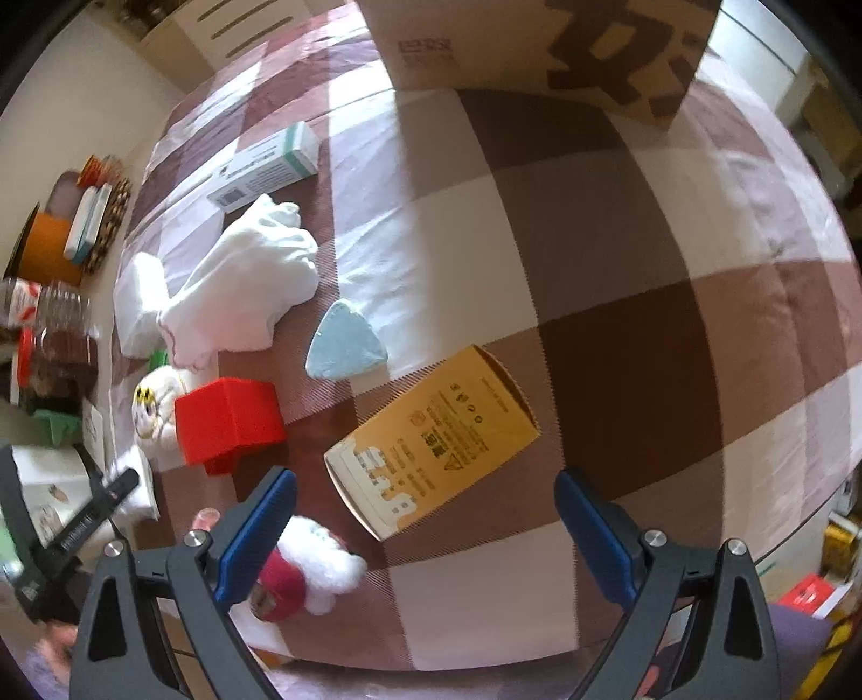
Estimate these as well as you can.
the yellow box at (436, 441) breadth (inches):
1.8
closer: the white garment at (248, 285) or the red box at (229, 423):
red box
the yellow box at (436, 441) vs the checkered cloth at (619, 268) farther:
checkered cloth
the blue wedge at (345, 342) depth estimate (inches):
6.4
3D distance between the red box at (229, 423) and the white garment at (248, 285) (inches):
3.2
